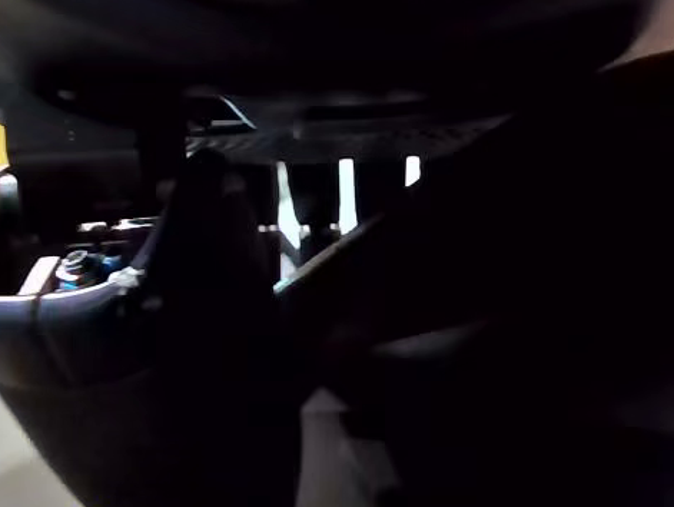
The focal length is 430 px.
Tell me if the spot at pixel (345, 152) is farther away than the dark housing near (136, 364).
Yep
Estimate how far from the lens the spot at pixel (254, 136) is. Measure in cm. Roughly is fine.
7 centimetres
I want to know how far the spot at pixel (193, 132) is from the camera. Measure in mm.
66 millimetres
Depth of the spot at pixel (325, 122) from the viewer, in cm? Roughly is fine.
7 centimetres
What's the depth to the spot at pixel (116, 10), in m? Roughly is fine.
0.04 metres
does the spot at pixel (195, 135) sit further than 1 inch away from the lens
Yep
